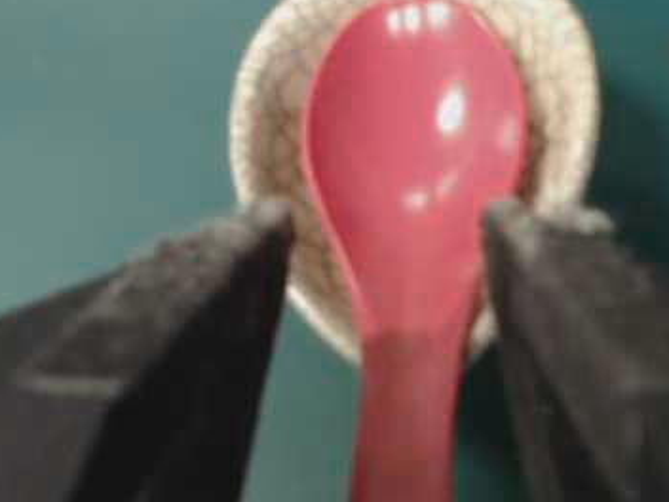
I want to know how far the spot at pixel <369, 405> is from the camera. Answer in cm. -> Maybe 16.5 cm.
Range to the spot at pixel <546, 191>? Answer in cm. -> The spot at pixel <546, 191> sits about 19.4 cm away.
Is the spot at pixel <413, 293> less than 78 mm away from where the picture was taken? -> nope
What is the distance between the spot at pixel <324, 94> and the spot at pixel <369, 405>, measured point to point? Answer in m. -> About 0.067 m, straight-line.
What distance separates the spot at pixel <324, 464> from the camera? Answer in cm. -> Close to 20.1 cm.
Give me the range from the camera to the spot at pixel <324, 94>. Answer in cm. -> Maybe 21.2 cm.
